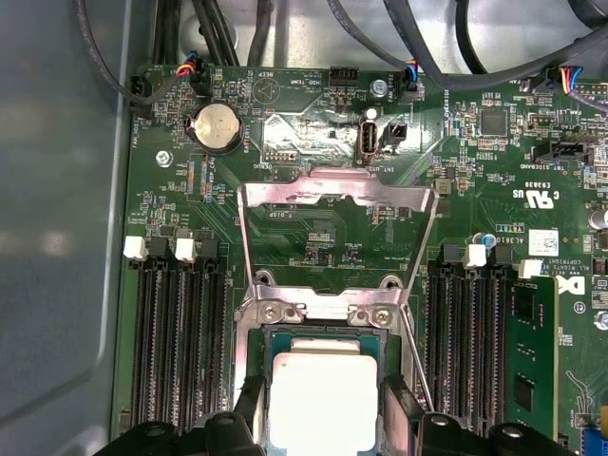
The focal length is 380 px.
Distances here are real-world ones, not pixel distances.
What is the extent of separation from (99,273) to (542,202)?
0.192m

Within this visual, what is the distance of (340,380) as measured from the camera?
0.151 m

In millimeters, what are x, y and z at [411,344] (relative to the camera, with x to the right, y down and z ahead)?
(47, 48, 160)

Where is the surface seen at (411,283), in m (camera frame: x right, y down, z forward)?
(0.047, 0.022, 0.163)

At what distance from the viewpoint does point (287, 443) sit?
152mm

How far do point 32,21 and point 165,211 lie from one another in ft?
0.261

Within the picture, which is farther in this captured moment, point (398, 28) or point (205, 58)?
point (205, 58)

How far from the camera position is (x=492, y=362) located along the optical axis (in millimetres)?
157

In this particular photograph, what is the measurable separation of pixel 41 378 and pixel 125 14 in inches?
5.86

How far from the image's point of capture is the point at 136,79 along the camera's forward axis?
16.0 centimetres

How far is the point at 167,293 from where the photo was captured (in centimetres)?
16.1

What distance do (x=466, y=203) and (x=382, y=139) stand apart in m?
0.047

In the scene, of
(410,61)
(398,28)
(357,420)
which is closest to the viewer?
(398,28)

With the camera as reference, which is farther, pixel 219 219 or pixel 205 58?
pixel 205 58

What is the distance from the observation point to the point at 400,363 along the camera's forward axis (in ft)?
0.524

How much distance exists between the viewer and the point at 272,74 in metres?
0.170

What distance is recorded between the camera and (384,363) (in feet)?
0.521

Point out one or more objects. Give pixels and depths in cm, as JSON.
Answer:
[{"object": "cpu", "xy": [322, 394], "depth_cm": 15.1}, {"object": "green memory stick", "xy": [533, 351], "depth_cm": 14.0}]
